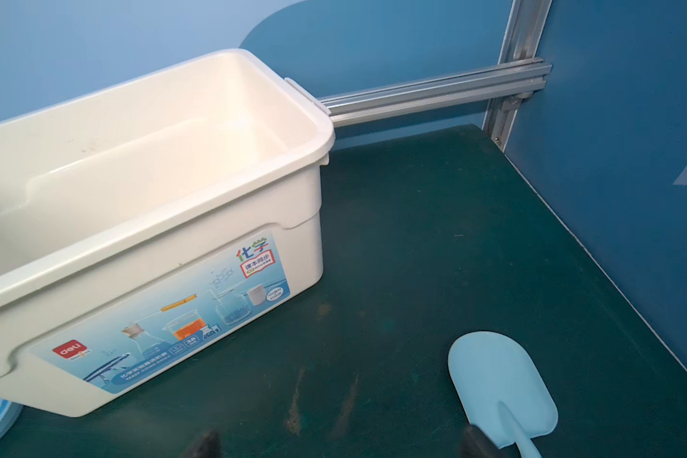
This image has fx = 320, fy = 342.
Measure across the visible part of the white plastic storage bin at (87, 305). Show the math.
Real span ~ 26.3 cm
Opposite edges: (56, 105), (145, 380)
Span in pixels = sqrt((145 - 56)**2 + (380 - 105)**2) = 289 px
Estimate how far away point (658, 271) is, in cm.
33.0
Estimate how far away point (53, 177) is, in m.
0.334
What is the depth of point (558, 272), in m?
0.347
